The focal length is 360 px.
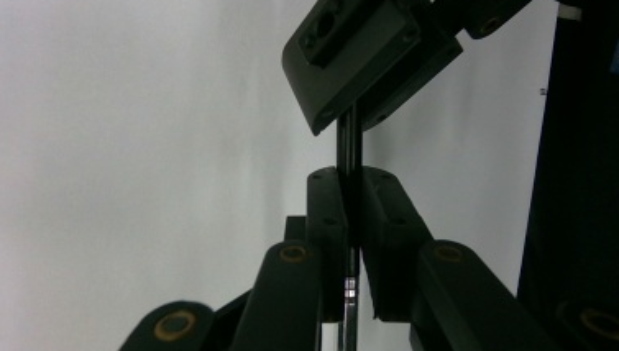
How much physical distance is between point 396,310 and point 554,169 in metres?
0.141

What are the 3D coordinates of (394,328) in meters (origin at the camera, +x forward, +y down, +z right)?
(0.164, 0.071, 0.040)

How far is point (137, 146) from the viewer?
6.31 inches

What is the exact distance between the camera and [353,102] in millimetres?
90

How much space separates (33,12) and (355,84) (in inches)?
6.20

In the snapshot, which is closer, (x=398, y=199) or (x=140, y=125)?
(x=398, y=199)

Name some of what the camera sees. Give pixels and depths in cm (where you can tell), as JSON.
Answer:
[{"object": "silvery band", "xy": [348, 287]}, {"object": "rod", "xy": [348, 153], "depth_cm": 9.1}]

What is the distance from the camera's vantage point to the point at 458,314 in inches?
1.95

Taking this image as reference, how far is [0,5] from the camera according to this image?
0.515 feet

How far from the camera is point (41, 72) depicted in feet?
0.520

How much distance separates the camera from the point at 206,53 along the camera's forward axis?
0.157 metres

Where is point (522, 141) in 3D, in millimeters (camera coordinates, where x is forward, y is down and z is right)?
(158, -15, 97)

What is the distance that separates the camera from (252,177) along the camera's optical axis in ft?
0.526

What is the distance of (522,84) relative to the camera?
0.156m

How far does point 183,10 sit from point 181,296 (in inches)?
5.02

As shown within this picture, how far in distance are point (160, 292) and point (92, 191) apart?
55mm

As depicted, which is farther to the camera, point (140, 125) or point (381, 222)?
point (140, 125)

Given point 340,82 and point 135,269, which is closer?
point 340,82
